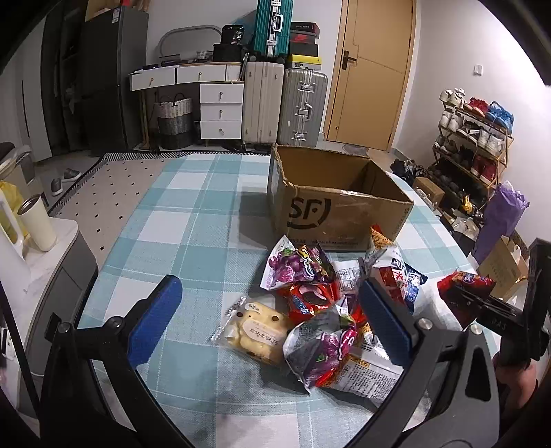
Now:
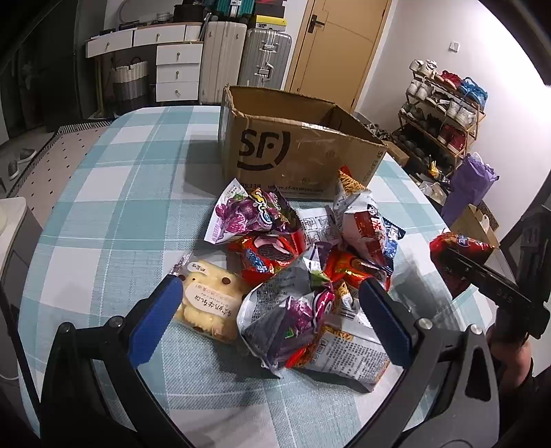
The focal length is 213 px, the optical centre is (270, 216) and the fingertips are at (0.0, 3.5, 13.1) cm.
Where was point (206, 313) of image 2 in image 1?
[258, 342]
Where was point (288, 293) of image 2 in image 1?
[323, 330]
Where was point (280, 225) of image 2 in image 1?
[320, 277]
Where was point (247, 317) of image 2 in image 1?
[290, 346]
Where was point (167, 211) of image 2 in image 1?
[225, 258]
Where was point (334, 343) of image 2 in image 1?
[354, 369]
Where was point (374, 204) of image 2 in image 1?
[398, 257]
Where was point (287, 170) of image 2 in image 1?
[328, 229]
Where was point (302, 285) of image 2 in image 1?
[334, 324]
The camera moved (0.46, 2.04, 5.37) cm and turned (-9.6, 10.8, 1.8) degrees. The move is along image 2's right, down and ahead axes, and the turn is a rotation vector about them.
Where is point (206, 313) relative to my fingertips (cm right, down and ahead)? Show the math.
In image 1: (258, 342)
Lens distortion: too large to triangulate
Depth by eye ≈ 15.1 cm
Right of the camera ≈ -5.0 cm
Down from the camera ≈ 7.7 cm
From the fingertips = (right, down, depth) - fingertips = (-5.0, 7.7, 15.1) - (0.0, 3.5, 13.1) = (-5.0, 4.2, 2.0) cm
If I closed now, would that point be between the fingertips? no
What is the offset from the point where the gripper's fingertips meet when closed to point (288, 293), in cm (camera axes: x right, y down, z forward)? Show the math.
In image 1: (323, 330)
Lens distortion: too large to triangulate
Depth by eye ≈ 13.9 cm
Right of the camera ≈ 1.3 cm
Down from the camera ≈ 5.3 cm
From the fingertips = (right, down, depth) - fingertips = (1.3, 5.3, 13.9) - (0.0, 3.5, 13.1) = (1.3, 1.8, 0.8) cm
If I closed now, would that point be between the fingertips? no
